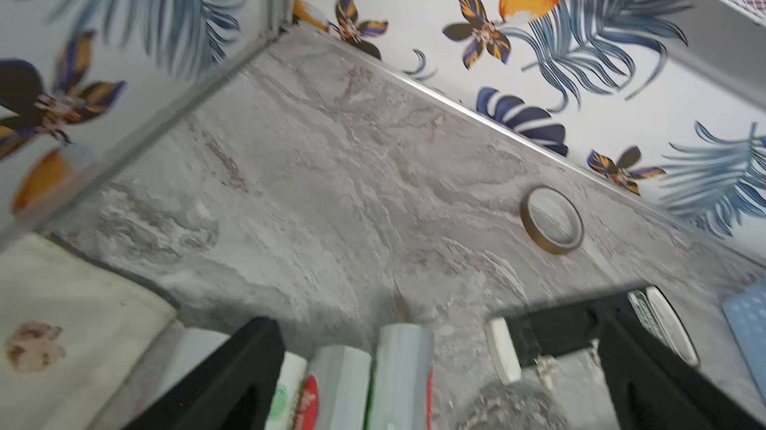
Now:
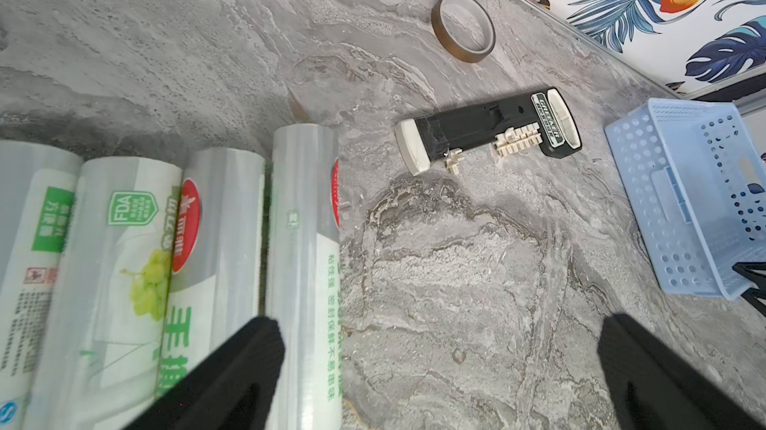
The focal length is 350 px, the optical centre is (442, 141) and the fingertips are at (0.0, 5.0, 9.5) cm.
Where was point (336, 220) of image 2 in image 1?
out of view
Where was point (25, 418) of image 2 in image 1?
out of view
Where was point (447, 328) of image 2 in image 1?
out of view
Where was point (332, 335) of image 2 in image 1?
out of view
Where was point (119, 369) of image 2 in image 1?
out of view
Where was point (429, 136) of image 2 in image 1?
[520, 339]
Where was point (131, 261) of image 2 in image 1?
out of view
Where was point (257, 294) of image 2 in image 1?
out of view
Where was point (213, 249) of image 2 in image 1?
out of view
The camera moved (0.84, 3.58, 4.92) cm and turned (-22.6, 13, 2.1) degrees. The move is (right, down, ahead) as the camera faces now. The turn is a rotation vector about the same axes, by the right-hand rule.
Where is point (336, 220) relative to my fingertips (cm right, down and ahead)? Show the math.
Same point in image 1: out of view, so can't triangulate
Depth ≈ 25.3 cm
Right of the camera ≈ -7.7 cm
Down from the camera ≈ 5.4 cm
From the fingertips = (right, down, depth) − fingertips = (-7.7, 5.4, 25.3) − (0.0, 5.0, 9.5) = (-7.7, 0.4, 15.8) cm
Would the fingertips close on that exact spot? no
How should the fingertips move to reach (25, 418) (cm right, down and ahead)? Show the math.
Same point in image 1: out of view, so can't triangulate
Depth ≈ 15.7 cm
Right of the camera ≈ -18.7 cm
Down from the camera ≈ 11.7 cm
From the fingertips = (right, down, depth) − fingertips = (-18.7, 11.7, 15.7) − (0.0, 5.0, 9.5) = (-18.7, 6.7, 6.2) cm
Would the fingertips close on that exact spot? no
